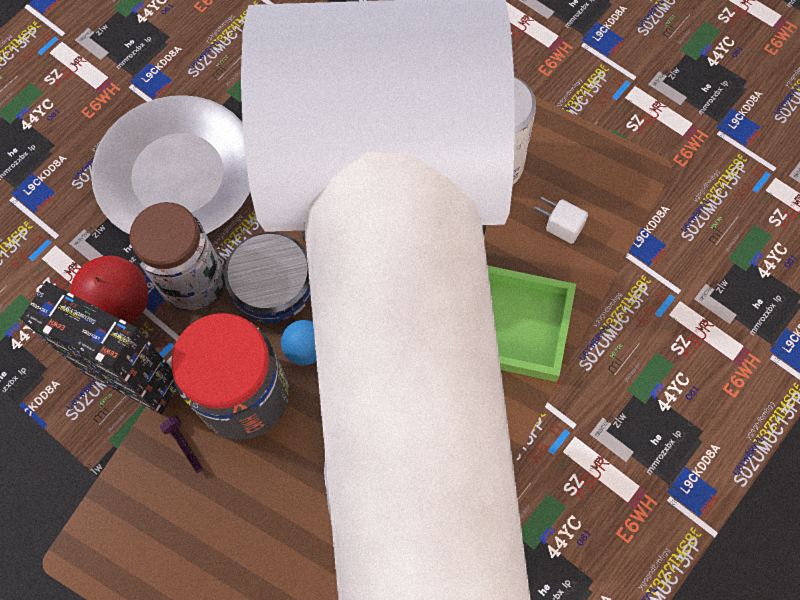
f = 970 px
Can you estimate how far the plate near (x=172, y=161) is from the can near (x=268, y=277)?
0.185 m

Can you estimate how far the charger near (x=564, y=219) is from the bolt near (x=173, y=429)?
0.425 m

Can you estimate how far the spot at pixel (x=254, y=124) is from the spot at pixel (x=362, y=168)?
0.050 m

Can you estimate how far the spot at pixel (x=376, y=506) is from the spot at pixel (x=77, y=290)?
0.595 m

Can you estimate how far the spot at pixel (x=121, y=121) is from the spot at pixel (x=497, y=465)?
0.739 m

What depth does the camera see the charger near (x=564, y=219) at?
0.953 m

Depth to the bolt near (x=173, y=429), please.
0.905 m

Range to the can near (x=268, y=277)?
0.933 m

